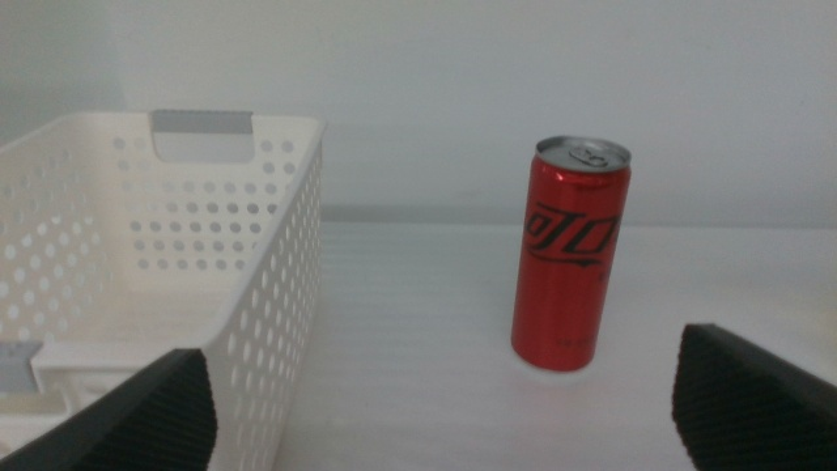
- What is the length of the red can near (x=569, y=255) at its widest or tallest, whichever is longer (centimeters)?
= 14.9
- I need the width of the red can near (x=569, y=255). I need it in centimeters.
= 5.3
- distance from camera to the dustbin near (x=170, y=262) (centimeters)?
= 45.5
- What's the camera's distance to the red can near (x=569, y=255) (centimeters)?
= 34.2
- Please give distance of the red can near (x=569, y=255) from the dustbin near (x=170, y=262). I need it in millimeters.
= 301
